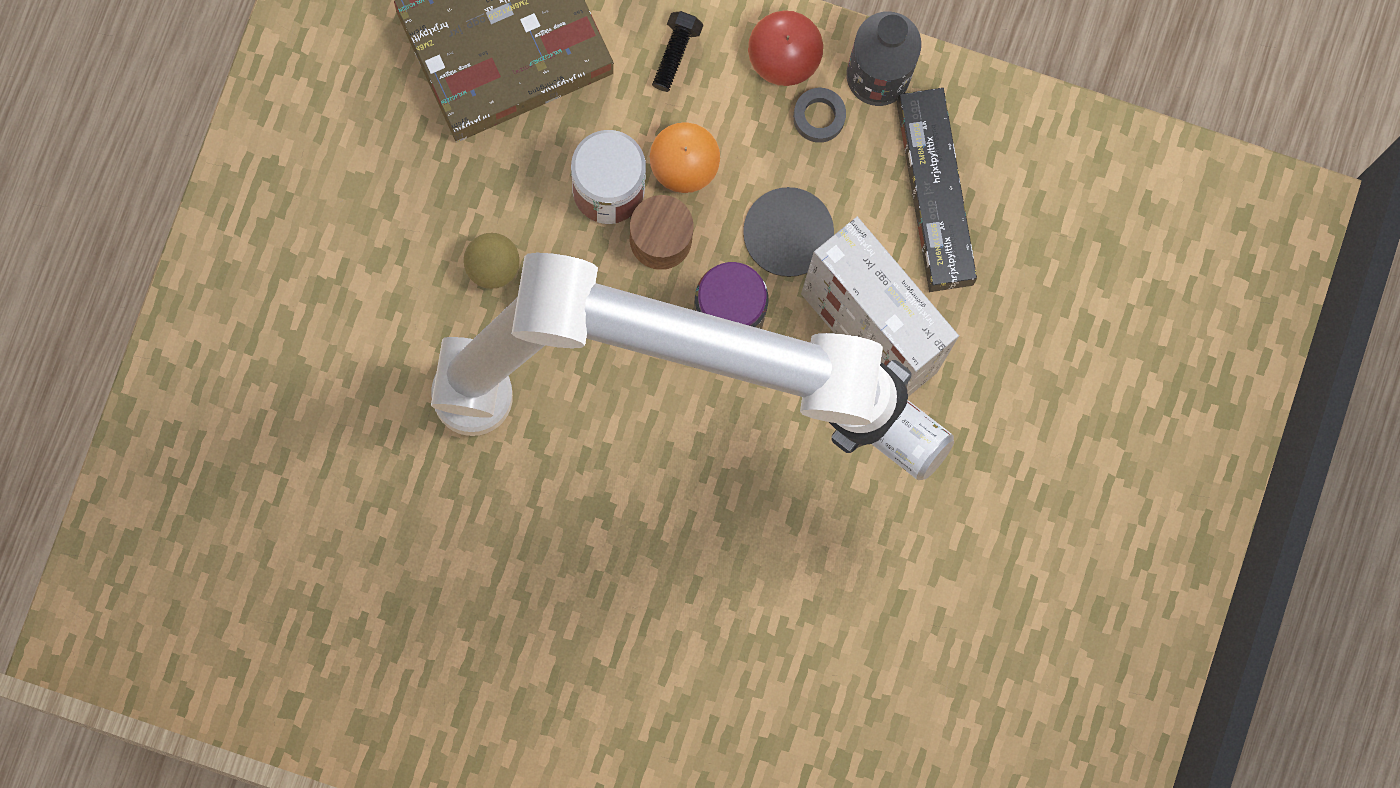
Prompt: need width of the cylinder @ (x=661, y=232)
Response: From the image, the width of the cylinder @ (x=661, y=232) is estimated at 0.06 metres.

